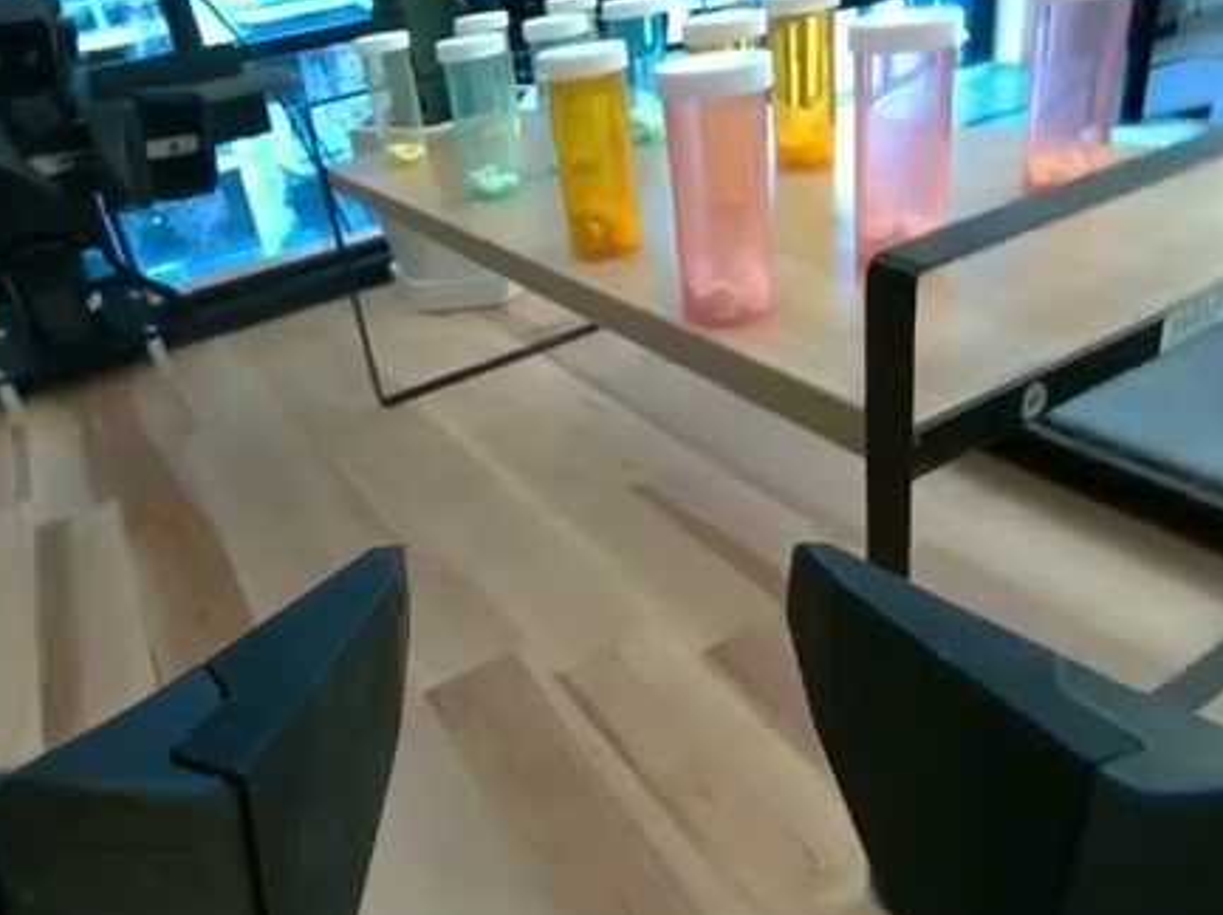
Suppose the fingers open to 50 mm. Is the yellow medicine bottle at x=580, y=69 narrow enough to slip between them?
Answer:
yep
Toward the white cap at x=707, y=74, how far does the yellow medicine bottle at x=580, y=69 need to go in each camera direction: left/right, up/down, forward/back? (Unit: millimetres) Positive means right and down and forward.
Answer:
(+24, +25, -61)
